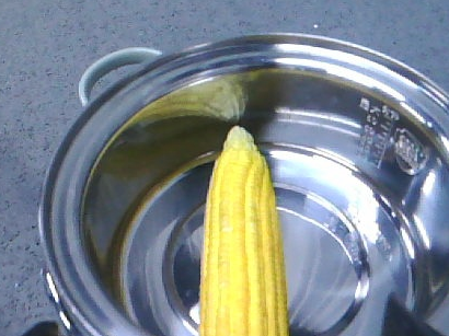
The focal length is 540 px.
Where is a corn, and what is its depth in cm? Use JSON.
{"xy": [243, 255], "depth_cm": 30.0}
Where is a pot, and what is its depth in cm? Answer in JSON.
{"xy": [331, 259], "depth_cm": 36.0}
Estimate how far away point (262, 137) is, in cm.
38.0
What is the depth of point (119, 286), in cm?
33.6
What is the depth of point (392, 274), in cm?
33.4
